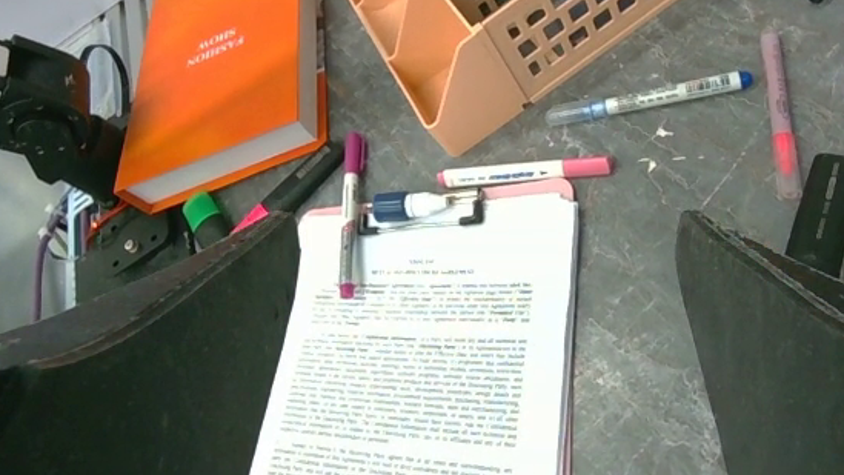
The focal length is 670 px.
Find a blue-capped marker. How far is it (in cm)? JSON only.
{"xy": [584, 111], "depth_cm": 45.1}
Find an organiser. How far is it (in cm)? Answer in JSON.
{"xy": [485, 34], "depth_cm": 41.8}
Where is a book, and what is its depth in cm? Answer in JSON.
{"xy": [226, 114], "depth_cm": 53.8}
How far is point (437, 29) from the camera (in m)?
0.500
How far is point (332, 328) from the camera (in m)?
0.446
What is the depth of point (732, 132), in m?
0.411
